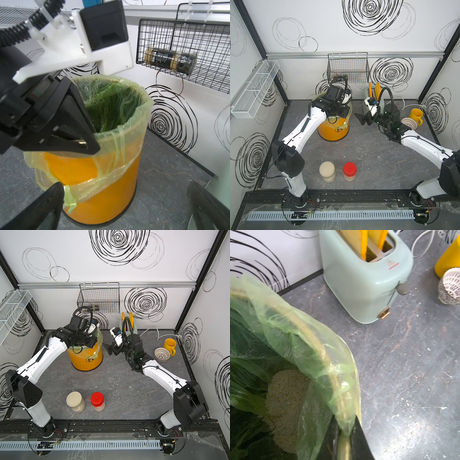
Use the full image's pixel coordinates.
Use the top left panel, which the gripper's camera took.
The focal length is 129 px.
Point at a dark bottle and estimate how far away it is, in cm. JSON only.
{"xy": [169, 57], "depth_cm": 26.7}
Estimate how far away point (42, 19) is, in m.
0.08
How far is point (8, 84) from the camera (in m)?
0.10
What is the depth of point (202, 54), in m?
0.36
